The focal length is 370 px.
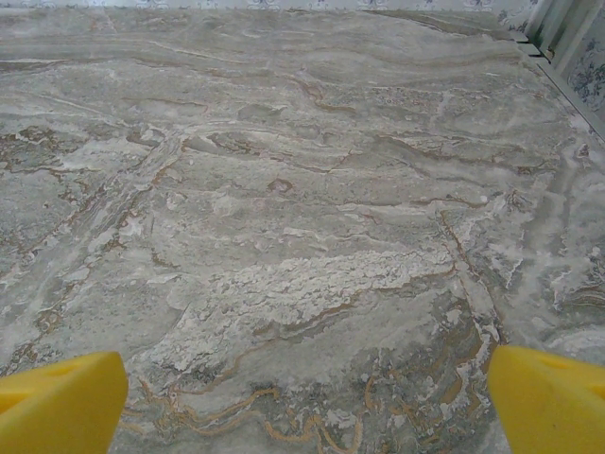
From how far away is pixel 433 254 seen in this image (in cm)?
19.8

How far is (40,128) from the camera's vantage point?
25.4 centimetres

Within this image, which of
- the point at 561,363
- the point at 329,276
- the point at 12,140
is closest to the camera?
the point at 561,363

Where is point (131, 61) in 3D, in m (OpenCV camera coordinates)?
(-0.147, -0.142, 0.313)

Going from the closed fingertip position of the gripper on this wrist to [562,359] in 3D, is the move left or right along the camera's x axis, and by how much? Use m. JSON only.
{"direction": "right", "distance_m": 0.056}

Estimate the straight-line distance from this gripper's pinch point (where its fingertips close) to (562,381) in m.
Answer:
0.054

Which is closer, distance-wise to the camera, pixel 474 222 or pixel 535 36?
pixel 474 222

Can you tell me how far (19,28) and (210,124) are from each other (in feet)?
0.806

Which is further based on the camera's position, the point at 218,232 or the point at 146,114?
the point at 146,114

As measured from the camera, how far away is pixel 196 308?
17.3 cm

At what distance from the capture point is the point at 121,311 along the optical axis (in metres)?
0.172

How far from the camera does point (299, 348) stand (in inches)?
6.44

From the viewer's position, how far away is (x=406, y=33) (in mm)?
362

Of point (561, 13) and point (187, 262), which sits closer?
point (187, 262)

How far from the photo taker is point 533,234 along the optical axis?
8.28 inches

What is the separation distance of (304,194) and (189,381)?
0.119 metres

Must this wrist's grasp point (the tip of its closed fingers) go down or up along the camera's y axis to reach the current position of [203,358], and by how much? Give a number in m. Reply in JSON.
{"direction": "down", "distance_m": 0.021}

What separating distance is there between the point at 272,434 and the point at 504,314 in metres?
0.121

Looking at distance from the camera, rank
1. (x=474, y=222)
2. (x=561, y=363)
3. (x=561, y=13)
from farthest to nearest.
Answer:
(x=561, y=13) > (x=474, y=222) > (x=561, y=363)

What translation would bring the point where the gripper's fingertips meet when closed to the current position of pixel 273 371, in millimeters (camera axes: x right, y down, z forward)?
(-14, 26, 64)

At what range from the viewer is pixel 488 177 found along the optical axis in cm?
23.8

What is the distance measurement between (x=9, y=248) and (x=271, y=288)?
0.141 m

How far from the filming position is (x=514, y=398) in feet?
0.275

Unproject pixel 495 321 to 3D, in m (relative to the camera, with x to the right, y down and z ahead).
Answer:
(0.092, 0.045, 0.176)

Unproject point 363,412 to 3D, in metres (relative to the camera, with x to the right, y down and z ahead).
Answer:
(0.024, 0.075, 0.148)

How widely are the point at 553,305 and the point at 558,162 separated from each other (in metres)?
0.118

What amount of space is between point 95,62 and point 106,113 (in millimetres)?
79
